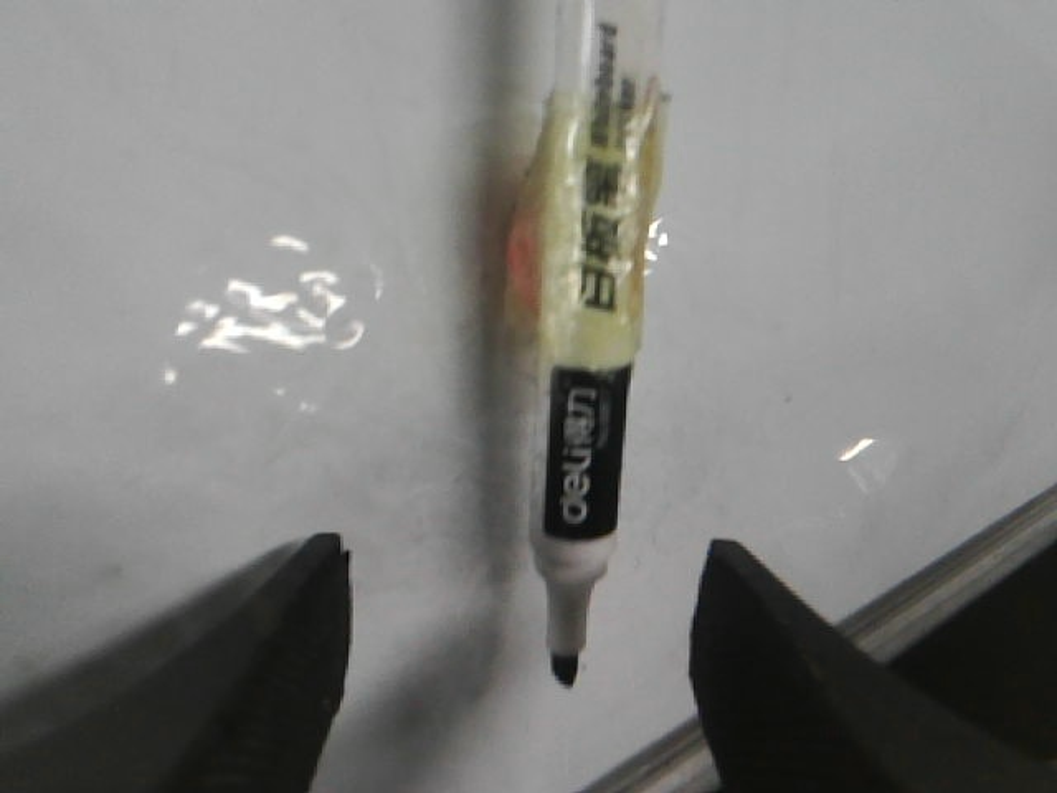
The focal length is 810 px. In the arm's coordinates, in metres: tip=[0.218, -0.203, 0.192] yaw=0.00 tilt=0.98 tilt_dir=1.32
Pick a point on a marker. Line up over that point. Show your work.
Marker: pixel (585, 207)
Spot straight below the gripper: (438, 659)
Gap right in the image ≈ -0.006 m (measured in the arm's xy plane; from this camera angle, the point appears right of the landing spot)
Gap up in the image ≈ 0.044 m
Image right, in the arm's axes = (cos(yaw), sin(yaw)) = (cos(0.00), sin(0.00)) = (1.000, 0.000)
Image up, in the arm's axes = (-sin(yaw), cos(yaw)) = (0.000, 1.000)
Move = gap right * image right + gap up * image up = -0.006 * (1.000, 0.000) + 0.044 * (0.000, 1.000) = (-0.006, 0.044) m
Goal = tip + move = (0.218, -0.203) + (-0.006, 0.044) = (0.212, -0.159) m
Length of the move = sqrt((-0.006)^2 + 0.044^2) = 0.044 m
Lined up already (within 0.02 m)? 0.044 >= 0.02, so no
